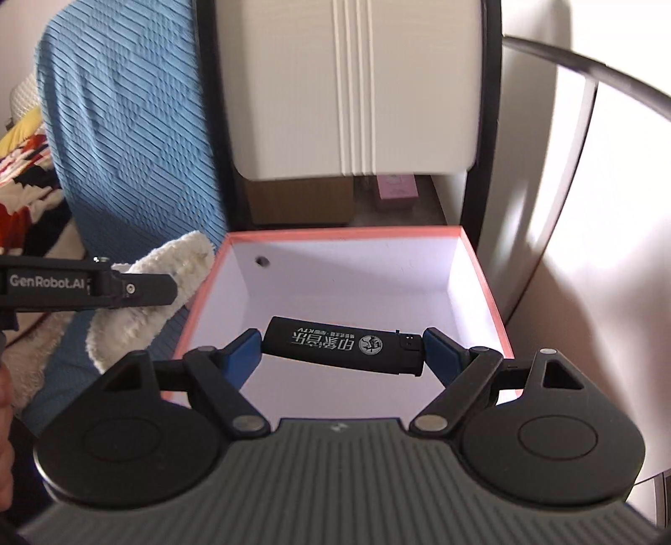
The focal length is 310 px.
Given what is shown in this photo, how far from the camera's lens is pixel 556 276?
0.380 m

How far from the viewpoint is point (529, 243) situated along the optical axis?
1.455ft

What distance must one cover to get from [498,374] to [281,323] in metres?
0.085

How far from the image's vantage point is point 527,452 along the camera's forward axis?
0.140 ft

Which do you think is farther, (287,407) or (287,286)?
(287,286)

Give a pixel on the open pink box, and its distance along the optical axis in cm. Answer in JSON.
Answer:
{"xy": [482, 294], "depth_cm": 30.0}

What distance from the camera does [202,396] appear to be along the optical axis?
0.068 metres

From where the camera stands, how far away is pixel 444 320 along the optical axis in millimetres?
405

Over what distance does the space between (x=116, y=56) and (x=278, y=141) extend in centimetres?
26.0

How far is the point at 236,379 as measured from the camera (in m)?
0.098

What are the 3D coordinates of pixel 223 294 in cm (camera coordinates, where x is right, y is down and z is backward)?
(-14.2, 3.7, -35.4)

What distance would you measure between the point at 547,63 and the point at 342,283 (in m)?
0.454

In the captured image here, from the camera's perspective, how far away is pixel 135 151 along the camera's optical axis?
1.074 ft

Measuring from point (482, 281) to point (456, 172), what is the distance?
0.427ft

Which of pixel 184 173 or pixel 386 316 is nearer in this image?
pixel 184 173

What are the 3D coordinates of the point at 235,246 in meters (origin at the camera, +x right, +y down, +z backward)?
(-0.135, -0.022, -0.380)

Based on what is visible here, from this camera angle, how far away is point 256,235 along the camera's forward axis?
1.227ft

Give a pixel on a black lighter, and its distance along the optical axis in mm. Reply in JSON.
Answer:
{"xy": [343, 346], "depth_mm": 117}

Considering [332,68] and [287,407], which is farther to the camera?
[287,407]
